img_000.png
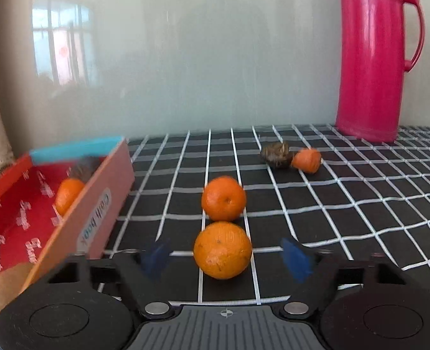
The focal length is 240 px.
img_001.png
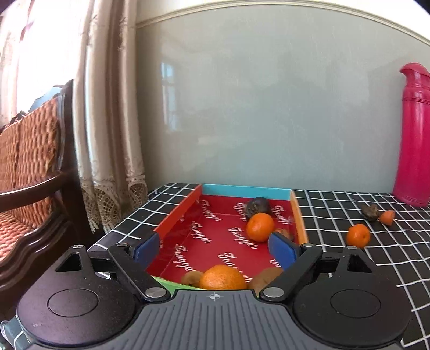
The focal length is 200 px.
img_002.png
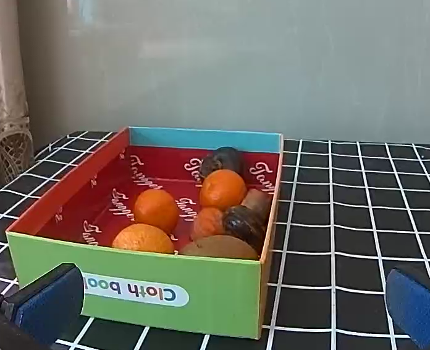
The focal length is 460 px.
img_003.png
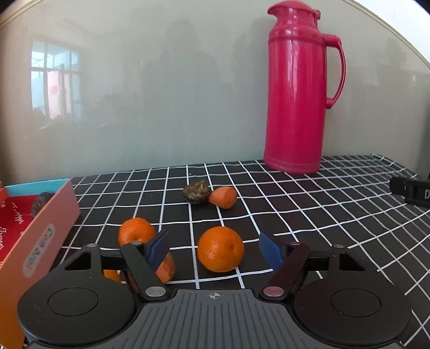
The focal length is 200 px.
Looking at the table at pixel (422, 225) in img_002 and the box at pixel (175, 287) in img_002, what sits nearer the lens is the box.
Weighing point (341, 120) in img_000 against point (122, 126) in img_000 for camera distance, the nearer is point (341, 120) in img_000.
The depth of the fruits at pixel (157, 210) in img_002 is 14.7in.
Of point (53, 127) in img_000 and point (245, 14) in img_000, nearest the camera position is point (245, 14) in img_000.
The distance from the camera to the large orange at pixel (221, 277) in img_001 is 6.1in.
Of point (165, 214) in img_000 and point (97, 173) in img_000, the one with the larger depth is point (165, 214) in img_000.
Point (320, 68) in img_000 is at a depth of 16.4in.
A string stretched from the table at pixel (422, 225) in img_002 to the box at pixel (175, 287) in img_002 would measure 10.1in.
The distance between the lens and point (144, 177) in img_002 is 20.0in.
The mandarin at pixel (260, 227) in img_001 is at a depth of 10.8in.
